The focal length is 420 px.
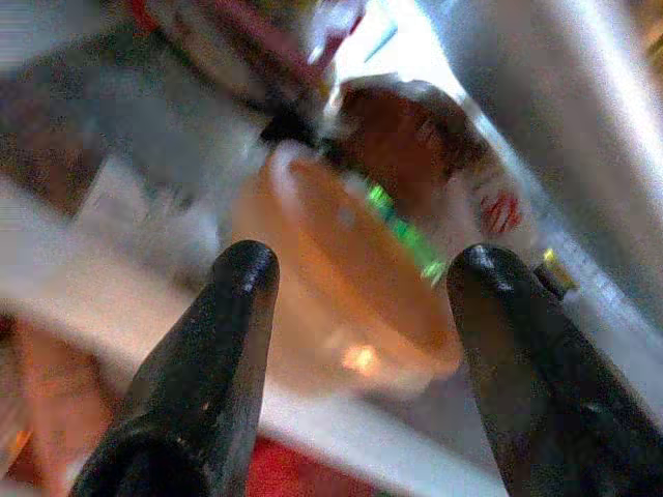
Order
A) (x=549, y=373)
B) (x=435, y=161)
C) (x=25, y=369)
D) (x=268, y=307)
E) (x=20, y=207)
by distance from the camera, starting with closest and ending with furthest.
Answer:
(x=549, y=373)
(x=268, y=307)
(x=20, y=207)
(x=25, y=369)
(x=435, y=161)

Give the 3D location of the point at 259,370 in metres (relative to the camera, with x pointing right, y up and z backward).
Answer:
(-0.014, -0.022, -0.078)

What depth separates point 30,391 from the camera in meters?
0.245

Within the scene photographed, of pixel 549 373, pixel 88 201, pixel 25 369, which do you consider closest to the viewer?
pixel 549 373

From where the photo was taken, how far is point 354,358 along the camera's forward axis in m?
0.176

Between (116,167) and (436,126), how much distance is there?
0.843 ft

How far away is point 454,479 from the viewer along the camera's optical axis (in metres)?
0.242

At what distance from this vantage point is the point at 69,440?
25.4 centimetres

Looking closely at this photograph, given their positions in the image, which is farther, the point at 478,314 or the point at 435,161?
the point at 435,161

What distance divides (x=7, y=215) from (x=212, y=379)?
0.349 ft

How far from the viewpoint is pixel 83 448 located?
10.15 inches

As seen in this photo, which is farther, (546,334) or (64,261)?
(64,261)

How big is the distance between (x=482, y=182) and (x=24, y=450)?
1.250ft

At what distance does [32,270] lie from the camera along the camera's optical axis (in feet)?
0.403

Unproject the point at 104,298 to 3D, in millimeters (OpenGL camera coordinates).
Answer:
(-75, -16, -136)

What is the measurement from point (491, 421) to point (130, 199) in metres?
0.188

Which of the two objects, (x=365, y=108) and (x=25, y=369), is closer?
(x=25, y=369)

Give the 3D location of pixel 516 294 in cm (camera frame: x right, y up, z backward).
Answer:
(3.4, -0.9, -7.9)

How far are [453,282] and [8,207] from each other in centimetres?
13.0

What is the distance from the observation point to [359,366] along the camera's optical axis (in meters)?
0.177

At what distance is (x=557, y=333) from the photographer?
6.8 centimetres

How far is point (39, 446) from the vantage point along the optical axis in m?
0.247

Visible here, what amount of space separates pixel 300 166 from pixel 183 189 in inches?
2.68
